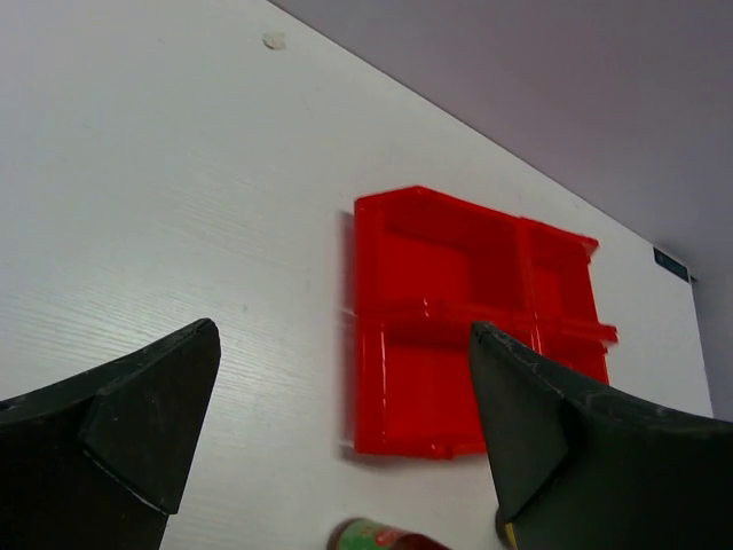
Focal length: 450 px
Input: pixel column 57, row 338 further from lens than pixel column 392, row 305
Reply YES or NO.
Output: NO
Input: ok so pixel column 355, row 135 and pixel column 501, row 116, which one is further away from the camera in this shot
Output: pixel column 501, row 116
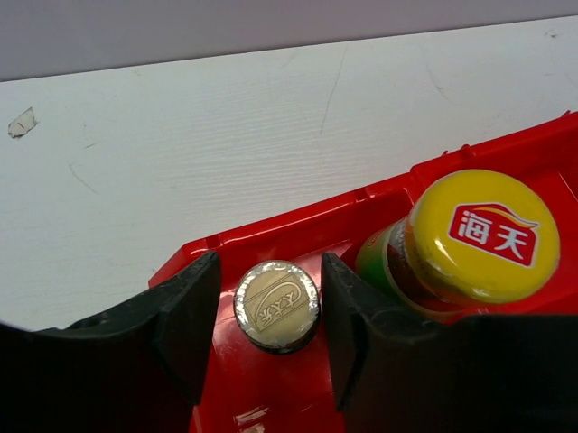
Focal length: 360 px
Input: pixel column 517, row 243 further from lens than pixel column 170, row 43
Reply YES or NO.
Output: NO
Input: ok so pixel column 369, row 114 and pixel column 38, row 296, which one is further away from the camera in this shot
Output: pixel column 369, row 114
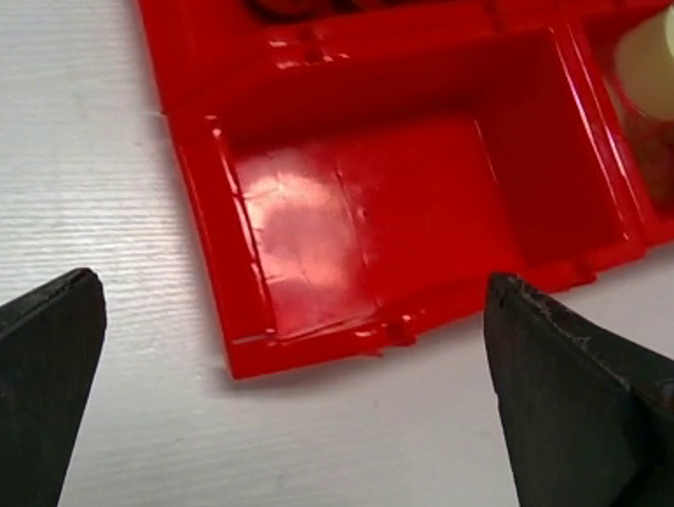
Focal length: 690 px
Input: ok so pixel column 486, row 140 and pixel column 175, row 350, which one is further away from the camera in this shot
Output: pixel column 486, row 140
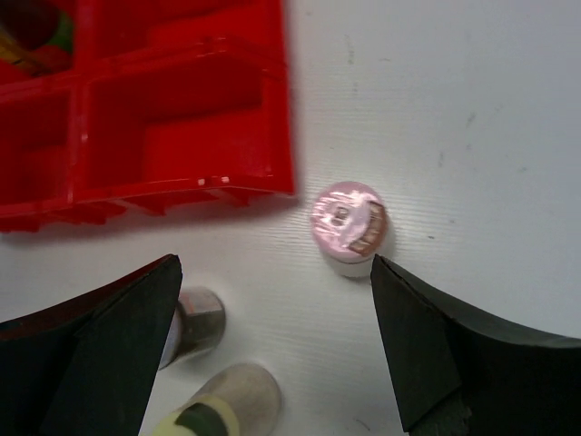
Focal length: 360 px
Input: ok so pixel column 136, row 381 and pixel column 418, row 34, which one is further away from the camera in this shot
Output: pixel column 418, row 34
